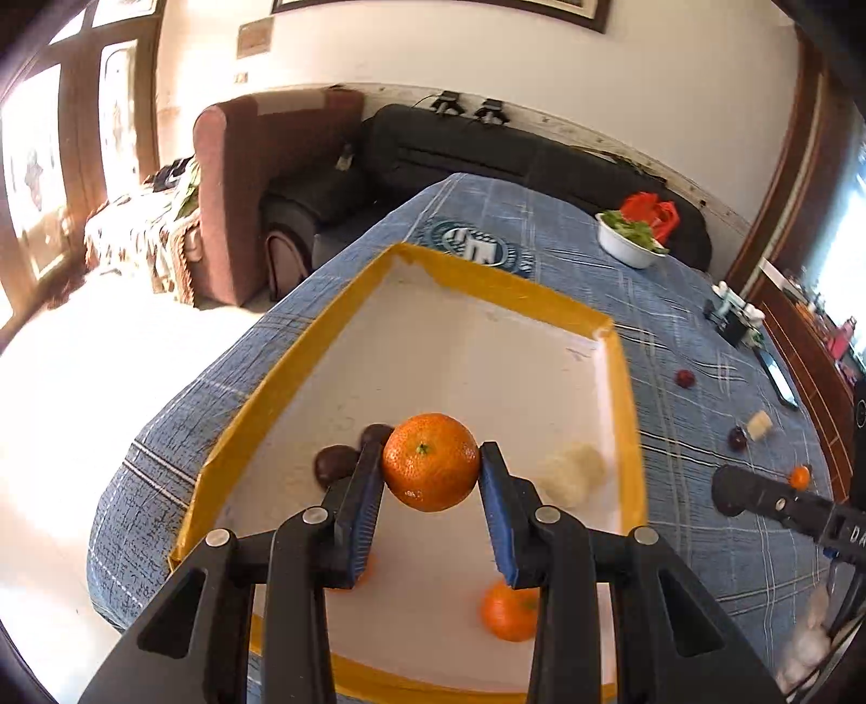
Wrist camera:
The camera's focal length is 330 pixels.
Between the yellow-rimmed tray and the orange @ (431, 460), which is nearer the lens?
Of the orange @ (431, 460) and the yellow-rimmed tray, the lower depth value goes to the orange.
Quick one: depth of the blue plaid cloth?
The blue plaid cloth appears at a camera distance of 28.0 centimetres.
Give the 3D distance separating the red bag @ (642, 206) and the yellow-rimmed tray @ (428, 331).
The straight-line distance between the red bag @ (642, 206) and the yellow-rimmed tray @ (428, 331) is 117.0 centimetres.
